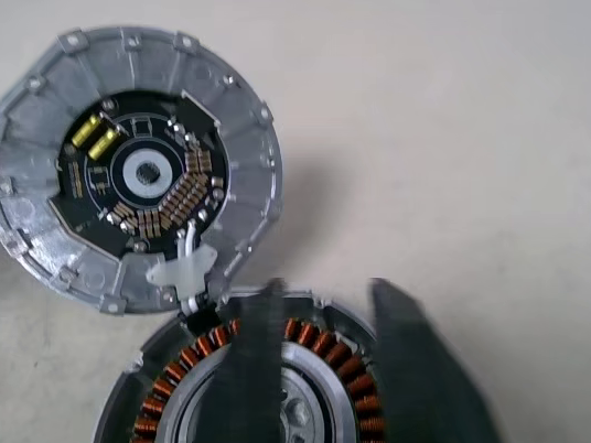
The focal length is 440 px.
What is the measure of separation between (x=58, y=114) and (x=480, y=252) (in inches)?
5.40

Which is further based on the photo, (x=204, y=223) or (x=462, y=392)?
(x=204, y=223)

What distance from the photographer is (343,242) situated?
0.158 m

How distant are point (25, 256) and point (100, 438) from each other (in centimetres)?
5.0

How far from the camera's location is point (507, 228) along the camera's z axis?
15.5cm

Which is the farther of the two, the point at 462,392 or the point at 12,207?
the point at 12,207

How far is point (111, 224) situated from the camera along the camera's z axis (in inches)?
4.62

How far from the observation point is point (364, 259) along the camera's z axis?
154mm

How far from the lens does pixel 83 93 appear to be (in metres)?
0.112

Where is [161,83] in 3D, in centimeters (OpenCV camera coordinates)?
(-3.6, -3.8, 11.7)

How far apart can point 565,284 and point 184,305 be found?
117 mm

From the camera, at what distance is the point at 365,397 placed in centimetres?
9.9

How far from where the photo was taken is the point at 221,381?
0.227ft

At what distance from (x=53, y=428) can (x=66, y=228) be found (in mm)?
73

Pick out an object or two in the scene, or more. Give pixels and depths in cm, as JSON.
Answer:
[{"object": "lid", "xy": [130, 174], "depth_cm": 11.9}, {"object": "spoked rotor", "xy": [157, 417], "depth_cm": 10.2}]

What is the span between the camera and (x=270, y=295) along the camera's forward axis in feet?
0.282

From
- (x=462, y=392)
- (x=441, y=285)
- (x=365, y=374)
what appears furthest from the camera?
(x=441, y=285)

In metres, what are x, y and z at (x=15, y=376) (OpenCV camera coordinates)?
(-0.102, 0.056, 0.152)
